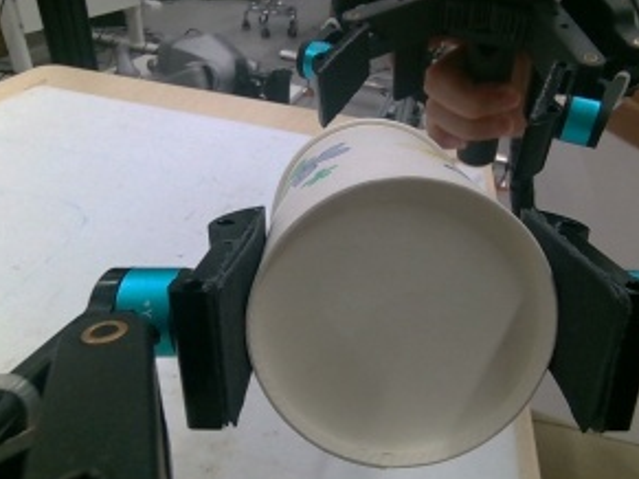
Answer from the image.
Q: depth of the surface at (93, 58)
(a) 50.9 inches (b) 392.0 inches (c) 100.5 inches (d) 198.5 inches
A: a
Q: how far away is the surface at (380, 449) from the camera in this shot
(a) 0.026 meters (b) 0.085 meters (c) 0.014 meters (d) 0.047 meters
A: b
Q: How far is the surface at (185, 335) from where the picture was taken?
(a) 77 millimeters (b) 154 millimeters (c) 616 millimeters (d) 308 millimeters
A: a
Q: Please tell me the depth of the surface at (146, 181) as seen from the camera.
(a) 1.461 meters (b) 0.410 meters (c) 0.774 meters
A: b
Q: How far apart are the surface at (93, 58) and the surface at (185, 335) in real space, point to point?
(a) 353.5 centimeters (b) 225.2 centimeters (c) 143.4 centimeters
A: c
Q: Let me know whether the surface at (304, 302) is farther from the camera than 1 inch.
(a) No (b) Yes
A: b
